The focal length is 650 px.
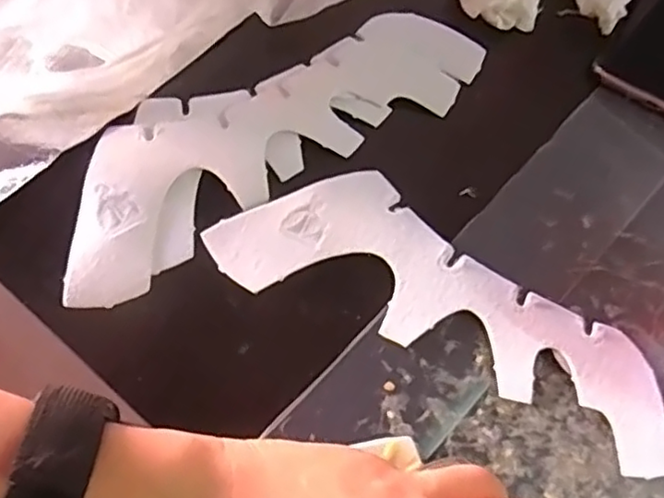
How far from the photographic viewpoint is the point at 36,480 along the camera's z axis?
17.6 cm

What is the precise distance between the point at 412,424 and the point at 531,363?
60mm

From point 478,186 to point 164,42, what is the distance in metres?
0.172

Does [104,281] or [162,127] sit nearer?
[104,281]

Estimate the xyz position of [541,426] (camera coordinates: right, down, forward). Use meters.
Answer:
(0.090, 0.077, 0.293)

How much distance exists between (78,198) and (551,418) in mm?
234

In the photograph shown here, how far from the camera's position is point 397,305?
11.77 inches

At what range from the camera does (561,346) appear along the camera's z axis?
0.303 m

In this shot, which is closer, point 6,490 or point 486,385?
point 6,490

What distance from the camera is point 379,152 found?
33.7 cm

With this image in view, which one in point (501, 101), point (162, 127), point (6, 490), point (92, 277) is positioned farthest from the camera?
point (501, 101)

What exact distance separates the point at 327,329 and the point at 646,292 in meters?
0.153

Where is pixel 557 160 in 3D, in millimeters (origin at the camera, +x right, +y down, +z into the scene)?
(112, -44, 345)

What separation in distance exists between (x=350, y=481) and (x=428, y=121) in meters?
0.201

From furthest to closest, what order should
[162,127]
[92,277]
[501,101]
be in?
1. [501,101]
2. [162,127]
3. [92,277]

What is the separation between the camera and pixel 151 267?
0.293m

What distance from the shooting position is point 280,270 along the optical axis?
301 millimetres

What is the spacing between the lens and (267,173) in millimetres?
319

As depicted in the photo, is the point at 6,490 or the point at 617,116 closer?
the point at 6,490

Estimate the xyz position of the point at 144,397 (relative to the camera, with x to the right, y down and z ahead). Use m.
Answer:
(-0.080, 0.063, 0.272)

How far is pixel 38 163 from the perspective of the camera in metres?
0.300

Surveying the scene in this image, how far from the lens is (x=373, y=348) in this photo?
29.3 cm

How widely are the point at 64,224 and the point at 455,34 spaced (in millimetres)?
227
